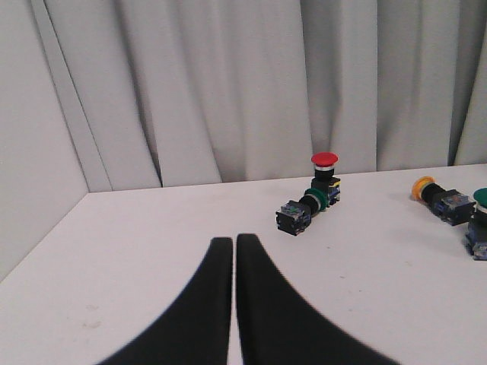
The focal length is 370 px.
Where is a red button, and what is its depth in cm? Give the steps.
Position in the image: (323, 159)
Edges: (311, 159), (337, 159)
Size in the image = 337 - 311 = 26 px
Physical size ≈ 3.8 cm
Depth = focal length × physical size / size in the image = 370 × 3.8 / 26 = 54.1 cm
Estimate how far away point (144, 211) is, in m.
0.633
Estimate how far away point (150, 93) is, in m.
0.626
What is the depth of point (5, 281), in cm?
50.5
